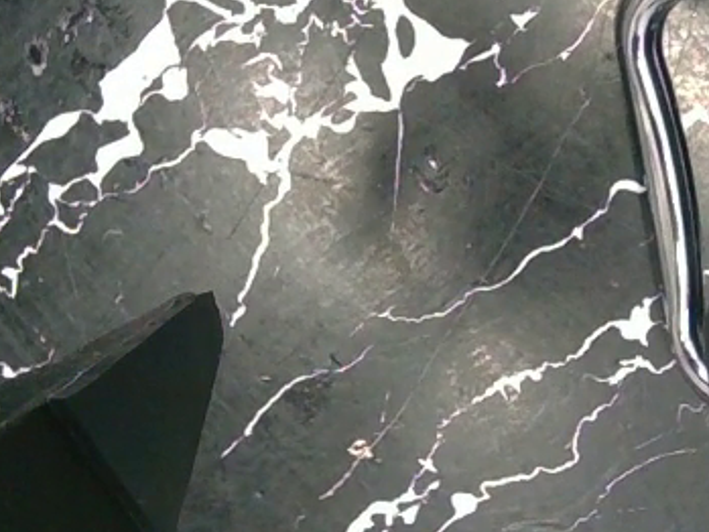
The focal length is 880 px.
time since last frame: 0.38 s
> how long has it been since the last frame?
0.38 s
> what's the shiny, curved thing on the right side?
a polished metal bar or tube
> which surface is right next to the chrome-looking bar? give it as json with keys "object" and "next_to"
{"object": "shiny metal bar", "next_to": "dark marble-look surface"}
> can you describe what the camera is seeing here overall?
it's a close view of a dark stone-look surface with jagged white veins, like black marble. a curved shiny metal bar comes in along the right side, and a dark angular piece, probably part of the gripper, pokes in at the lower left.
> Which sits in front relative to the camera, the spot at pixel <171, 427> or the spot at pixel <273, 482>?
spot at pixel <171, 427>
